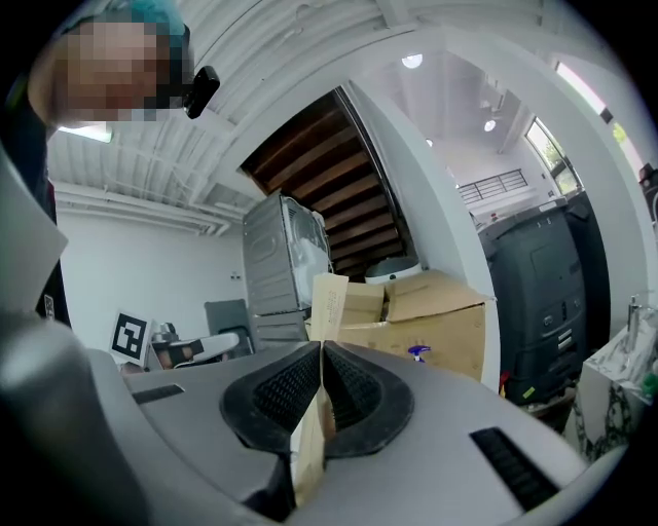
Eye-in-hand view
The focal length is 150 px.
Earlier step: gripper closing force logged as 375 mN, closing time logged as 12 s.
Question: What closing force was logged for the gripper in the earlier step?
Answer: The logged closing force was 375 mN.

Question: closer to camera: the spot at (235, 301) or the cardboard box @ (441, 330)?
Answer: The cardboard box @ (441, 330), by the look of it.

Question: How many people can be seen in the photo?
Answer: One person can be seen, at the upper left.

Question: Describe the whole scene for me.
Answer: A gripper with black textured fingers is holding a thin, pale strip in a white room with a ribbed ceiling. Behind it are an open cardboard box, a grey machine with a round door and the underside of a wooden staircase, with a big dark grey container to the right. A person with a blurred face leans in at the upper left.

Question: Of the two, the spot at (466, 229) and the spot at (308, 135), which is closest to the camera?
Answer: Looks like the spot at (466, 229).

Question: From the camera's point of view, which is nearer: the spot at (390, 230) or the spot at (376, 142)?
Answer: The spot at (376, 142), I think.

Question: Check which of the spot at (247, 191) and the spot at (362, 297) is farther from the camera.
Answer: The spot at (247, 191), I'd say.

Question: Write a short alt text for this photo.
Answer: A gripper with black jaws holds a thin, pale piece of material in a white-walled room with boxes and equipment.

